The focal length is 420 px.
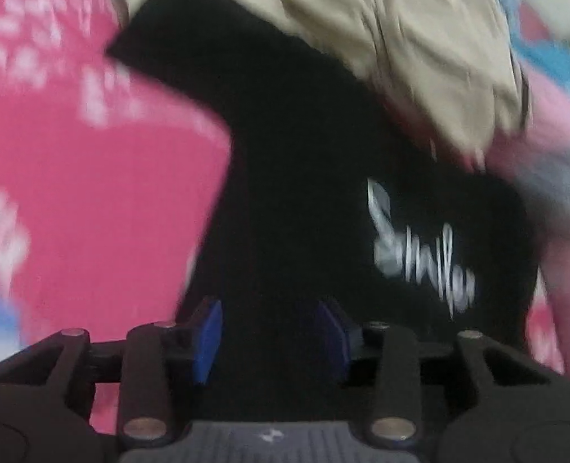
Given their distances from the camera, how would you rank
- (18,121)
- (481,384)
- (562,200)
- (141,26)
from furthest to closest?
(562,200), (141,26), (18,121), (481,384)

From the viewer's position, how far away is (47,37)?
25.6cm

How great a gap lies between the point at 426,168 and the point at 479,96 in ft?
0.48

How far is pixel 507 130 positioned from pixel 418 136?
17.4cm

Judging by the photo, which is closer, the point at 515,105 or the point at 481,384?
the point at 481,384

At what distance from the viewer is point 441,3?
495 mm

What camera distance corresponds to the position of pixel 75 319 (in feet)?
0.65

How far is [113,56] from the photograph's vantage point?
0.29 m

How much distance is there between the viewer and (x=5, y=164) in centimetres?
20.6

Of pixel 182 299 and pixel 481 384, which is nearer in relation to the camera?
pixel 481 384

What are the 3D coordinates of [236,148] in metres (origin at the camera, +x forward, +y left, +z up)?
(0.322, 0.038, 0.064)

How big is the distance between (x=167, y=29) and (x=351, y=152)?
0.675 ft

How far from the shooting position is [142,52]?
30.7 cm

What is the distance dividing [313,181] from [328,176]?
21 mm

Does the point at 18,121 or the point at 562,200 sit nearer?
the point at 18,121

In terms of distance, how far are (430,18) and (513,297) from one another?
371 millimetres

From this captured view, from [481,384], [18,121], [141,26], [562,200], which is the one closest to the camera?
[481,384]

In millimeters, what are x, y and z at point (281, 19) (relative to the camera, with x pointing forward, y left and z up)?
(460, 3, 252)

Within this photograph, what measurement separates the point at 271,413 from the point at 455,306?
243 millimetres

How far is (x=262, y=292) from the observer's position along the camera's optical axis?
0.28m

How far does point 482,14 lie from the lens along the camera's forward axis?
0.53 meters

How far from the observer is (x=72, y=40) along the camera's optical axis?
0.27m

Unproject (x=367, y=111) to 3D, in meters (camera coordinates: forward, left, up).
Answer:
(0.448, -0.091, 0.132)
